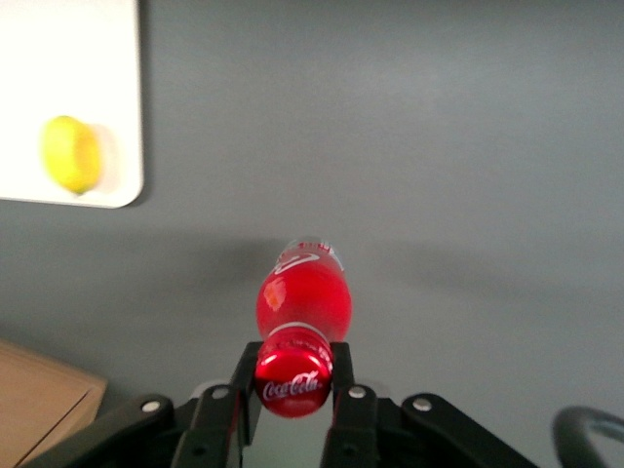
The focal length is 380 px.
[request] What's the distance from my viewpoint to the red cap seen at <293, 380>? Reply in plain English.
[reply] Somewhere near 0.124 m.
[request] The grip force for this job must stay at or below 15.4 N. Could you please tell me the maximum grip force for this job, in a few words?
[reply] 15.4 N
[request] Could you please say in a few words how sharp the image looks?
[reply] Slightly soft and blurry
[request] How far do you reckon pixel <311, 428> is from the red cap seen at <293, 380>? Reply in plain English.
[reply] They're about 0.457 m apart.
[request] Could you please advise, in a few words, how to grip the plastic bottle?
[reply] Firmly, but without crushing it
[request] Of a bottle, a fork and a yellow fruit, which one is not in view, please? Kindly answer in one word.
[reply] Fork
